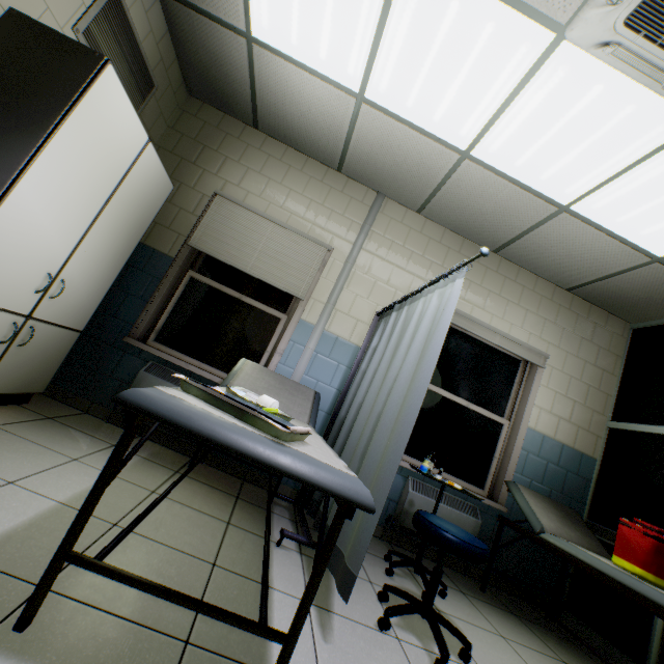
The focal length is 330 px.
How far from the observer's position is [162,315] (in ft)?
10.7

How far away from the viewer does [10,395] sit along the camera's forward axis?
2.33 meters

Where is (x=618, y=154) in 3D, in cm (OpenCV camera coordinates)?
(200, -124, 231)

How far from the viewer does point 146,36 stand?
9.00 ft

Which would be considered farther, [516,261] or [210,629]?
[516,261]

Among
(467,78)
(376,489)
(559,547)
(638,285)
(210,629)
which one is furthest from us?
(638,285)

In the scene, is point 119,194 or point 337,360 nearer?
point 119,194

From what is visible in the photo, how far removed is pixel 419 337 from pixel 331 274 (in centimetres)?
180

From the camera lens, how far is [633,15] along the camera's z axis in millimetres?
1635

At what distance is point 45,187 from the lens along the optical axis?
1817 millimetres

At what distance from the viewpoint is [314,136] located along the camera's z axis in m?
3.36

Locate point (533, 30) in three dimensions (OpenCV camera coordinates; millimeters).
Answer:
(1156, -1726, 1901)

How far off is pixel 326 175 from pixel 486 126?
1.71m

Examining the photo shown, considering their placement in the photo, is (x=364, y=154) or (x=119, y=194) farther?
(x=364, y=154)

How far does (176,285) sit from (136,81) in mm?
1750

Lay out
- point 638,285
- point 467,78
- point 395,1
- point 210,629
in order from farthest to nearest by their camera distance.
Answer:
point 638,285 > point 467,78 > point 395,1 > point 210,629

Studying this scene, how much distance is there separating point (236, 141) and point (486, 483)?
179 inches

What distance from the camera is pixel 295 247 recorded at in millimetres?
3438

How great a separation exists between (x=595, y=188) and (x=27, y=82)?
379 cm

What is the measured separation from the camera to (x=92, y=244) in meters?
2.36

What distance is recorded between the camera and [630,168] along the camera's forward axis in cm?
238

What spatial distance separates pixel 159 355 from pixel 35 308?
1.01m

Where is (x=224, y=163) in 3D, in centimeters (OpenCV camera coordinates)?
(-114, -179, 353)
